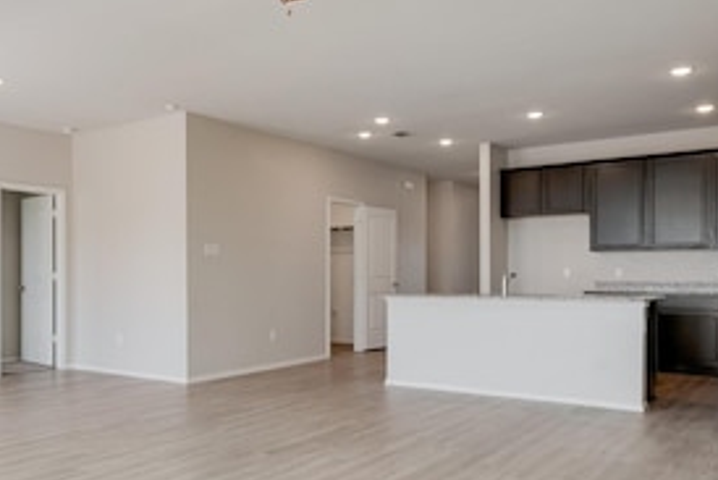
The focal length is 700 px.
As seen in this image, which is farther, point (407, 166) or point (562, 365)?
point (407, 166)

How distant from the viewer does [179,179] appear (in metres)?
6.81

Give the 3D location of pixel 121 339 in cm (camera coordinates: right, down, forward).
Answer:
(-258, 108, 726)

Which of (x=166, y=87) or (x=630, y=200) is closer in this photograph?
(x=166, y=87)

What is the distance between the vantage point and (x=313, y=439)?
460 centimetres

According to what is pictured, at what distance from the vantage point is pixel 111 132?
745cm

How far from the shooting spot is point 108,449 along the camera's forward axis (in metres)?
4.17

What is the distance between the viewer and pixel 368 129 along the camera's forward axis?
309 inches

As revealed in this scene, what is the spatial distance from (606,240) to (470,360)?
2.71m

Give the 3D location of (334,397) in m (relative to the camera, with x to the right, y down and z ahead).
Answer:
(-0.26, 1.39, 6.17)

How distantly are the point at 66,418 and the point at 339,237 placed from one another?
5736 millimetres

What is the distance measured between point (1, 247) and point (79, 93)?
266 cm

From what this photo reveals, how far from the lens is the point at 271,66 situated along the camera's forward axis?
17.7 ft

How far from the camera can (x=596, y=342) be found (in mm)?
5976

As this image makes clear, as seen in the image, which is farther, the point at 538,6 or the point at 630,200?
the point at 630,200

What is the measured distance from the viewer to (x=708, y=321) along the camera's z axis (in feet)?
24.8

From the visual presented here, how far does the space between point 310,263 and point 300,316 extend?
2.15ft

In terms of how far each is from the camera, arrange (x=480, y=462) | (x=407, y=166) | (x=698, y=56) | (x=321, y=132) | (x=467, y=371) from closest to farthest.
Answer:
(x=480, y=462) < (x=698, y=56) < (x=467, y=371) < (x=321, y=132) < (x=407, y=166)

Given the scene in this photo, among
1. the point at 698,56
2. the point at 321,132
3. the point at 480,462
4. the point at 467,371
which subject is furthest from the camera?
the point at 321,132

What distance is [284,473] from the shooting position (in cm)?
380

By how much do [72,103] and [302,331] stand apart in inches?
147

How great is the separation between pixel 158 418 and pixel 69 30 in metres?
2.83

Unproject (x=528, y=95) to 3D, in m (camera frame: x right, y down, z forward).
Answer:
(1.44, -1.26, 6.47)
